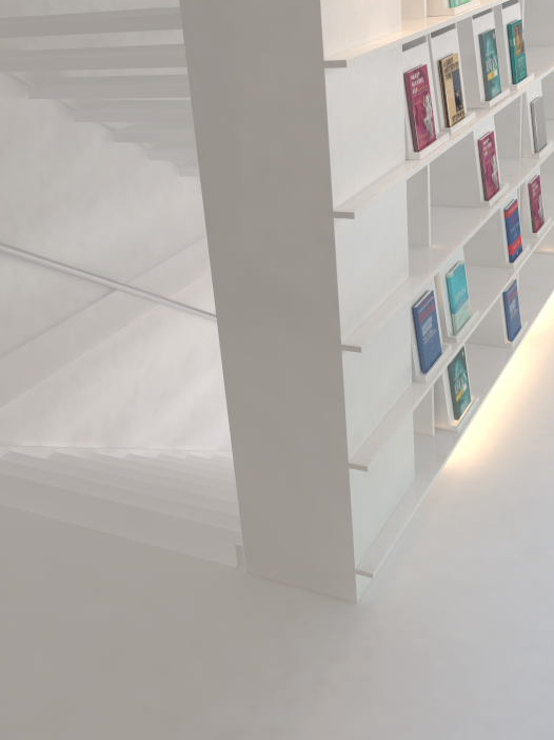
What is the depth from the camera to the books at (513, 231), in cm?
356.7
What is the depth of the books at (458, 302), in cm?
302.3
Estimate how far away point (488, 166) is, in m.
3.147
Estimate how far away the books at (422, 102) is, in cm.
251.0
